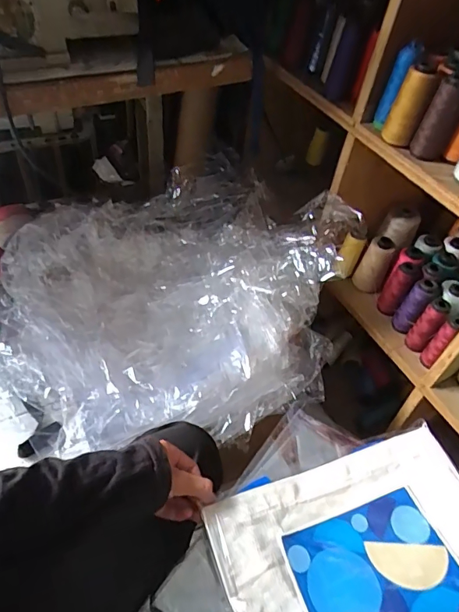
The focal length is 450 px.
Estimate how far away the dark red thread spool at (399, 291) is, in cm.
85.4
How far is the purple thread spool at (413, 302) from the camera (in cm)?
82.6
